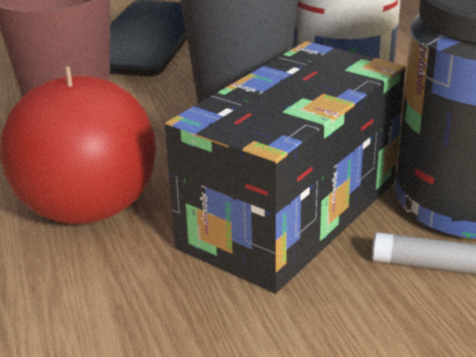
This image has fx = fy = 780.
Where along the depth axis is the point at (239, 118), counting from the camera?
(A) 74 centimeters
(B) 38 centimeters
B
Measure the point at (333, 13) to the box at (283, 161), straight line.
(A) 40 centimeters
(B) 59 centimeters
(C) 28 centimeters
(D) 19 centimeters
D
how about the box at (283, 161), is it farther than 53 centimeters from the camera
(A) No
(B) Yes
A
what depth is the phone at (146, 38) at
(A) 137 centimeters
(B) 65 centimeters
B
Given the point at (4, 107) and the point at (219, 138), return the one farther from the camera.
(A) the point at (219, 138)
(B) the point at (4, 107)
B
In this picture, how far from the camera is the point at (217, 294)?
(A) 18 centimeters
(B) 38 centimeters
B
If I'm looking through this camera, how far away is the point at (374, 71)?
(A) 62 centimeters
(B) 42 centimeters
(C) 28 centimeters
B
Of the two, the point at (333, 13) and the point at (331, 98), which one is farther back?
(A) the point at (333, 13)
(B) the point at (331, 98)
A
